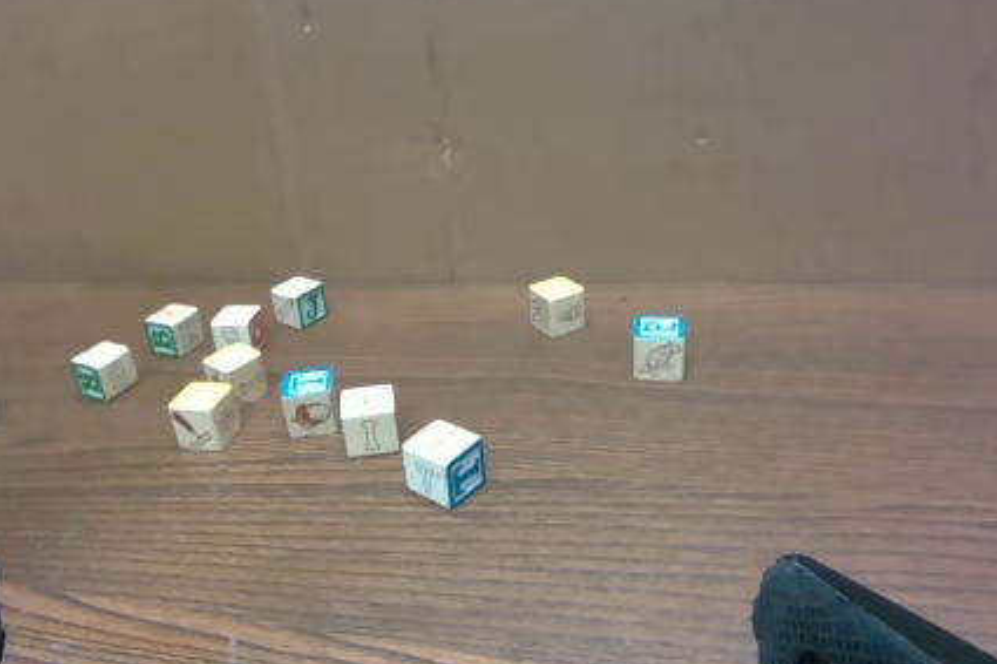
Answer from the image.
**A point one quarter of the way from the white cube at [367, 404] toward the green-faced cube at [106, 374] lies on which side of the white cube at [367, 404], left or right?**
left

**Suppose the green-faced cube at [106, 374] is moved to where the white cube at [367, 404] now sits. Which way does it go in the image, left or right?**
right

